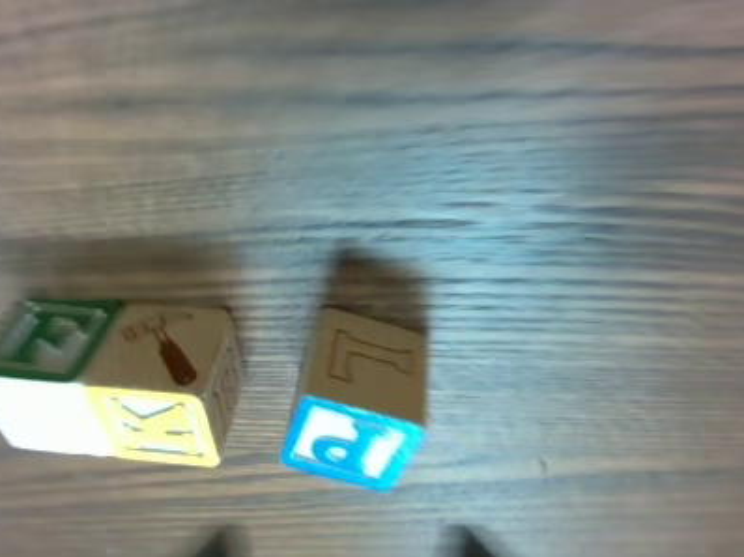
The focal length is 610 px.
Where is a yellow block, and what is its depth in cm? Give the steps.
Position in the image: (156, 421)
Edge pixels: (102, 422), (210, 431)
Size in pixels = √((210 − 102)² + (431 − 422)²) = 108 px
Real size ≈ 2.8 cm
Distance = focal length × real size ÷ size in pixels = 610 × 2.8 ÷ 108 = 15.8 cm
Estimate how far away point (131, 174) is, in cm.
13.5
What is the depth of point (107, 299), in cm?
16.4
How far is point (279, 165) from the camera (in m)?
0.129
